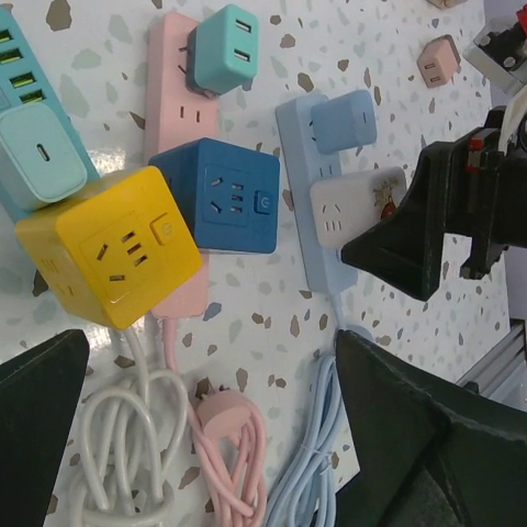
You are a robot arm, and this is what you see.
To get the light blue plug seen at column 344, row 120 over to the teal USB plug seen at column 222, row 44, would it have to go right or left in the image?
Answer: left
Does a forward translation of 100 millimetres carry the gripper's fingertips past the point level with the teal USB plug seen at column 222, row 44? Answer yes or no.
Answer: no
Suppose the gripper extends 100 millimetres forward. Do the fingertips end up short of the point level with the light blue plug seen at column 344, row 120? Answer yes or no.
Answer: yes
